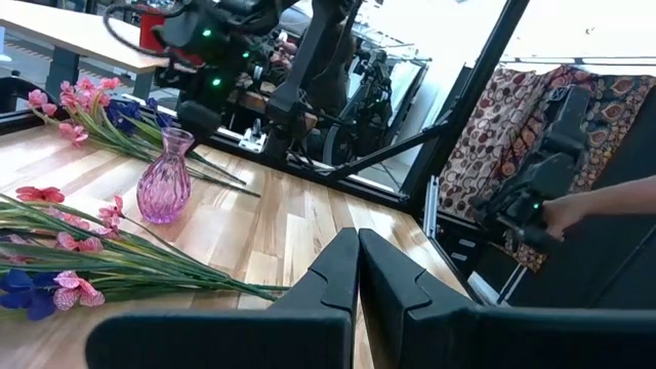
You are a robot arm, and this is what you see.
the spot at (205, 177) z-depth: 0.580 meters
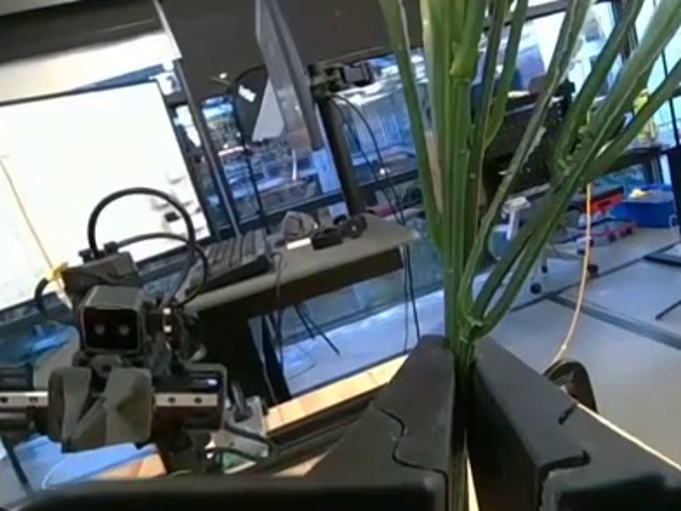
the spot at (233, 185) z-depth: 3.232 meters
